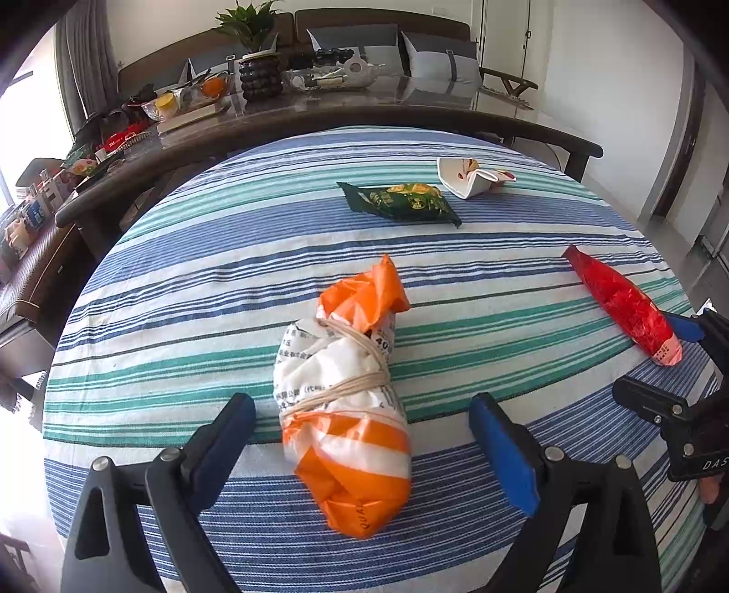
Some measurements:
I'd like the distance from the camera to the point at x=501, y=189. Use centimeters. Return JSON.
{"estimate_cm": 24.0}
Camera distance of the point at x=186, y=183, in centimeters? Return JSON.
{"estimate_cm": 26.7}
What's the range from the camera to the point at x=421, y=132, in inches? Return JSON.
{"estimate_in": 13.8}
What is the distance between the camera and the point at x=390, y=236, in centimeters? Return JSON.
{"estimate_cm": 18.6}
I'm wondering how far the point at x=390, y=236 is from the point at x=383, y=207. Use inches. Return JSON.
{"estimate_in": 0.8}
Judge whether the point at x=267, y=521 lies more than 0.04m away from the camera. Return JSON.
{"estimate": true}
